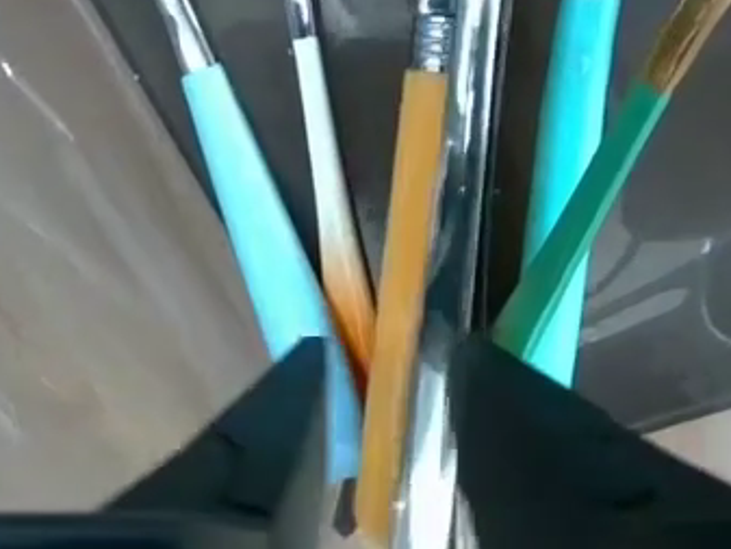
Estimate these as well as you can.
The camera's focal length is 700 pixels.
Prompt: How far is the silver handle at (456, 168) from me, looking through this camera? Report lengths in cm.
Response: The camera is 11.3 centimeters from the silver handle at (456, 168).

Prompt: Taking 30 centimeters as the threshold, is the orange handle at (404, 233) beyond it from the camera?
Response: No

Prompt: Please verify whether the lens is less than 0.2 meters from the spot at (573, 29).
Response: Yes

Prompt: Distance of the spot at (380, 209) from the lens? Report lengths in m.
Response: Its depth is about 0.129 meters.

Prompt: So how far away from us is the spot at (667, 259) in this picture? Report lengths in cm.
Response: Approximately 14.2 centimeters.

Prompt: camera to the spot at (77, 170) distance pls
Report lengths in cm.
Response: Roughly 15.1 centimeters.

